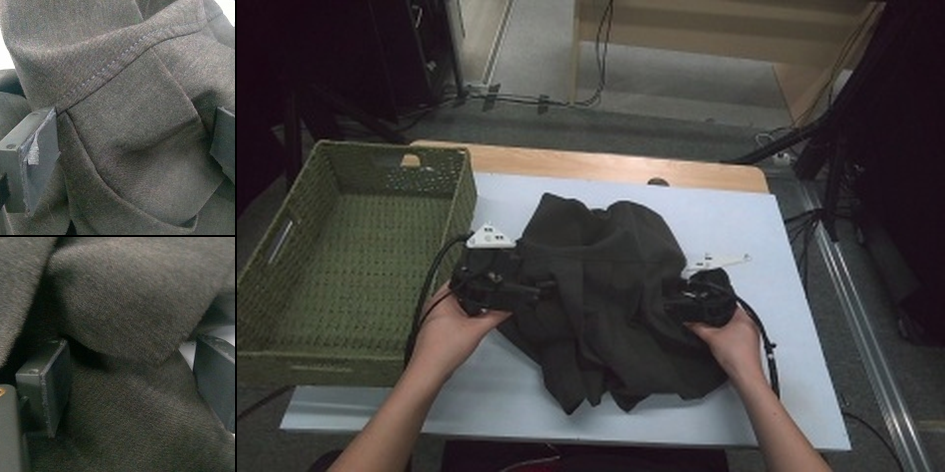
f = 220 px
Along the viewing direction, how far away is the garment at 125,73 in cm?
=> Maybe 11.0 cm.
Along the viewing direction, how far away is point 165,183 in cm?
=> Maybe 13.6 cm.
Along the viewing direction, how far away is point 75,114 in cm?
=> Maybe 11.4 cm.
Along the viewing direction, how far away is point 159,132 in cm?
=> Maybe 11.6 cm.
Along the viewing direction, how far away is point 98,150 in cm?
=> Maybe 11.8 cm.
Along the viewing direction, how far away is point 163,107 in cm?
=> Maybe 11.2 cm.
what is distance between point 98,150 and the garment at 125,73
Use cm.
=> Around 4.4 cm.
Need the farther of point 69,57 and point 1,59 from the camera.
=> Point 1,59.
